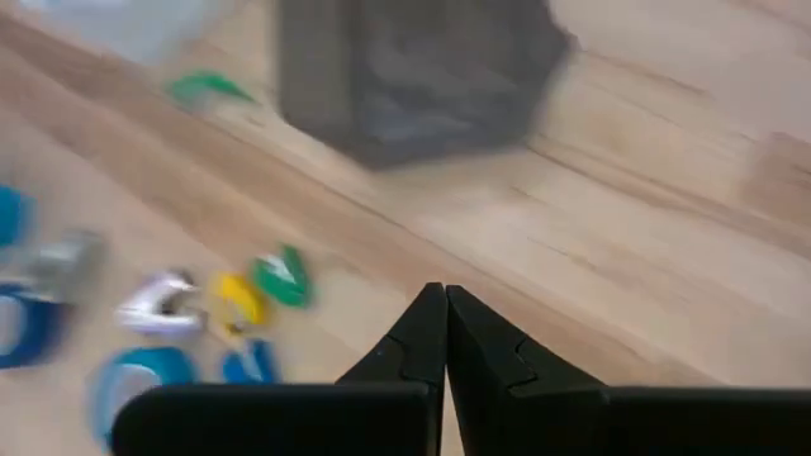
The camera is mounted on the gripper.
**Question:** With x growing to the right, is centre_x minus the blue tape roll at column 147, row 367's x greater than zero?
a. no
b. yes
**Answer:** b.

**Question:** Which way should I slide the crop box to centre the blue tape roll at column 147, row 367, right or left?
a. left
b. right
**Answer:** a.

